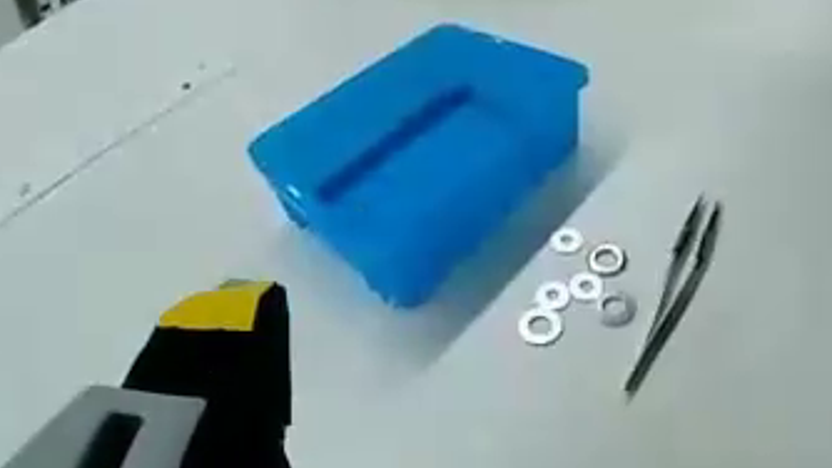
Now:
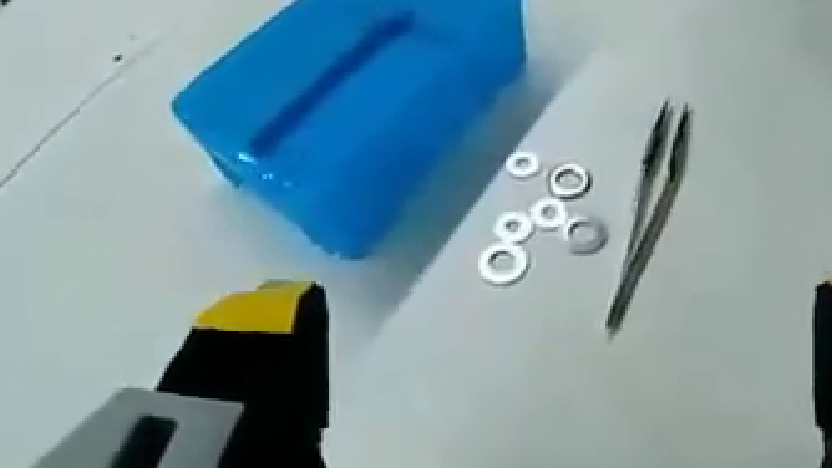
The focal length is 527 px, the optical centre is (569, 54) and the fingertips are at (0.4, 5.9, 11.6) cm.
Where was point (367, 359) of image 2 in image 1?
[408, 399]
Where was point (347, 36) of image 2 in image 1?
[413, 101]
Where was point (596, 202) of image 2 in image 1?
[628, 281]
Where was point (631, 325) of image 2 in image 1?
[649, 389]
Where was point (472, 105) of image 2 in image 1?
[523, 182]
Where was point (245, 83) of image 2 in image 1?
[317, 135]
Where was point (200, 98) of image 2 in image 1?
[275, 145]
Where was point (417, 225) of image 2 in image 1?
[466, 284]
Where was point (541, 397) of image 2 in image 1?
[563, 443]
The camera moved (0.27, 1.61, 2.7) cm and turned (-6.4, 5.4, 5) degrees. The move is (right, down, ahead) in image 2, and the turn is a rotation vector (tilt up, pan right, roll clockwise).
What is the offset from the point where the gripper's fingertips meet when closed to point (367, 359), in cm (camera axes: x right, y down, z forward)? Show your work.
Same point in image 1: (408, 399)
Lens distortion: too large to triangulate
Depth by eye ≈ 16.1 cm
Right of the camera ≈ -7.5 cm
Down from the camera ≈ 11.4 cm
From the fingertips = (right, down, depth) − fingertips = (-7.5, 11.4, 16.1) − (0.4, 5.9, 11.6) = (-7.9, 5.5, 4.5) cm
Would the fingertips close on that exact spot? no
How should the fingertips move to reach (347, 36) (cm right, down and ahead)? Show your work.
Same point in image 1: (413, 101)
Lens distortion: too large to triangulate
Depth by eye ≈ 30.5 cm
Right of the camera ≈ -13.7 cm
Down from the camera ≈ -1.1 cm
From the fingertips = (right, down, depth) − fingertips = (-13.7, -1.1, 30.5) − (0.4, 5.9, 11.6) = (-14.1, -7.0, 18.9) cm
Would the fingertips close on that exact spot? no
